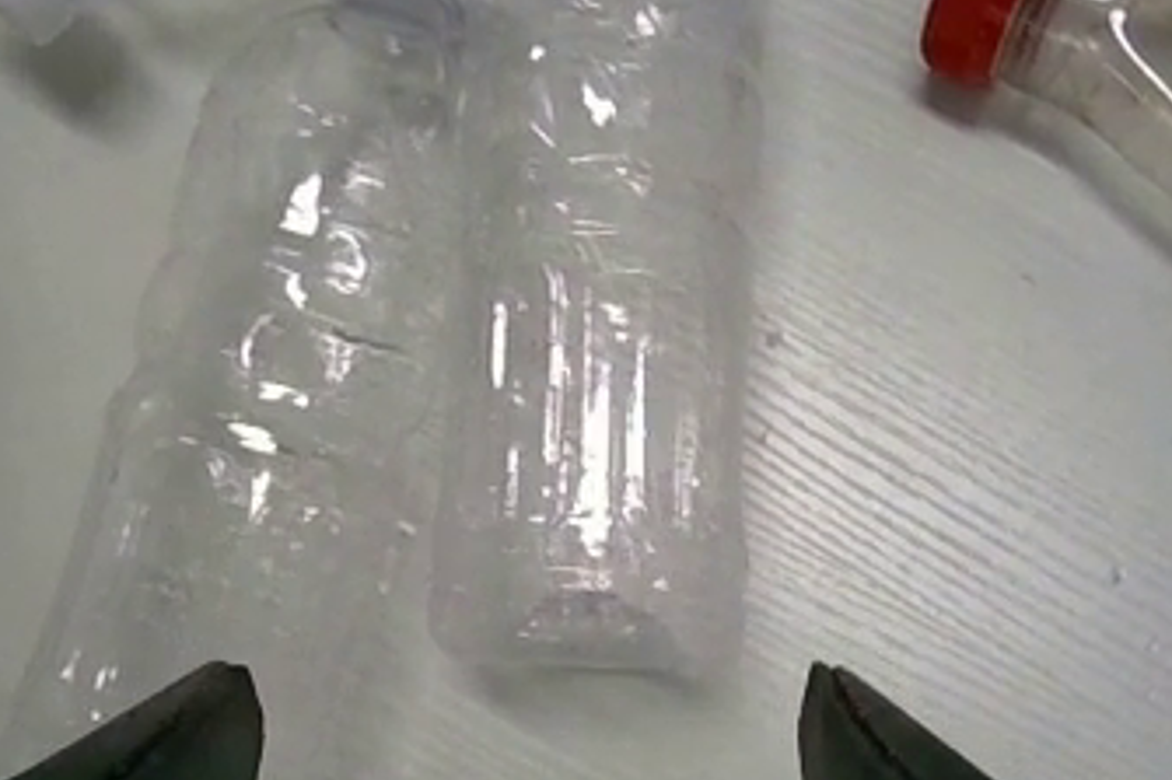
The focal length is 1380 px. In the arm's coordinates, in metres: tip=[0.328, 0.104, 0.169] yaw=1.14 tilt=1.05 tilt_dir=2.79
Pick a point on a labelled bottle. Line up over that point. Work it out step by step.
Labelled bottle: at (253, 505)
Where the gripper would land: (653, 735)
Gap right in the image: about -0.091 m
Gap up in the image: about 0.052 m
Image right, in the arm's axes = (cos(yaw), sin(yaw)) = (cos(1.14), sin(1.14)) = (0.418, 0.909)
Image up, in the arm's axes = (-sin(yaw), cos(yaw)) = (-0.909, 0.418)
Move = gap right * image right + gap up * image up = -0.091 * (0.418, 0.909) + 0.052 * (-0.909, 0.418) = (-0.085, -0.061) m
Target = tip + move = (0.328, 0.104) + (-0.085, -0.061) = (0.243, 0.043) m
Distance to move = sqrt((-0.085)^2 + (-0.061)^2) = 0.105 m
Lined up before the move (within 0.02 m)? 0.105 >= 0.02, so no
